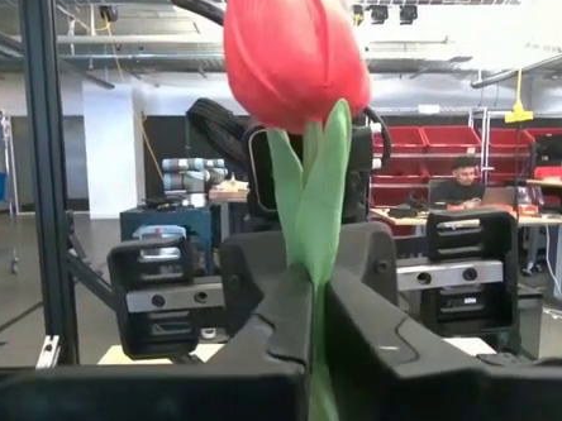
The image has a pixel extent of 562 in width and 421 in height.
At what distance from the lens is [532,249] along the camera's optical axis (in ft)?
11.694

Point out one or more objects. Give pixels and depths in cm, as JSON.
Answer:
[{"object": "red bud", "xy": [291, 49], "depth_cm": 9.1}]

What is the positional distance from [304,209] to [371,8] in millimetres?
5019

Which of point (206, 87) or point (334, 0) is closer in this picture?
point (334, 0)

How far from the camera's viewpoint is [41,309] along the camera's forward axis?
3041 mm

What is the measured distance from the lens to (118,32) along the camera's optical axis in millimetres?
4448

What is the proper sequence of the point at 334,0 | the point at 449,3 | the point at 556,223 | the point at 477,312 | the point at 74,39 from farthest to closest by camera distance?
the point at 74,39, the point at 449,3, the point at 556,223, the point at 477,312, the point at 334,0

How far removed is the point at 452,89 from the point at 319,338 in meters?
5.375

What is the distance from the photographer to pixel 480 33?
456.6 centimetres

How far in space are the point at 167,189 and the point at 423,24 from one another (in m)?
3.658

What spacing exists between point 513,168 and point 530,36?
1629 millimetres

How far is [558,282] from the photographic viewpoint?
318.6cm

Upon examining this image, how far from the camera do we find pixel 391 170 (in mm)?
4146

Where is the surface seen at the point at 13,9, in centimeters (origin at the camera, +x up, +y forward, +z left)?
(181.6, 364.1, 241.6)

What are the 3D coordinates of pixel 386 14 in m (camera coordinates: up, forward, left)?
(2.180, 4.513, -1.174)

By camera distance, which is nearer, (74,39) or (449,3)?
(449,3)

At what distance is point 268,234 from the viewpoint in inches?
6.70

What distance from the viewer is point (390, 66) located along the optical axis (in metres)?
4.887
